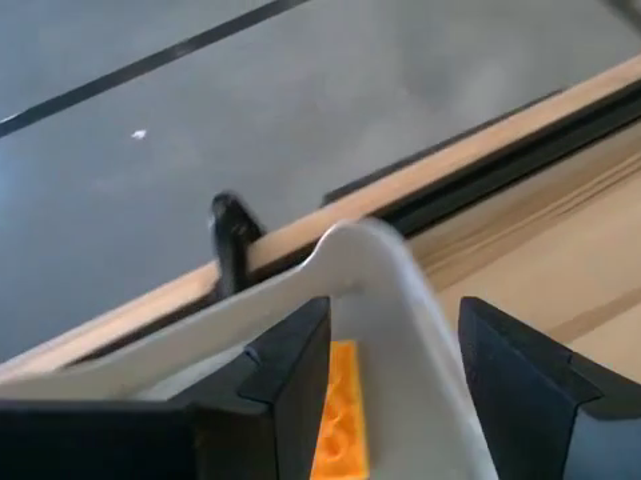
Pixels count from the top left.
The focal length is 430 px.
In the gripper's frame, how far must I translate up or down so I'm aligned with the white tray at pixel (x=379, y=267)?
3.3cm down
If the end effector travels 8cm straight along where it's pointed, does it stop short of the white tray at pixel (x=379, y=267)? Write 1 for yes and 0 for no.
1
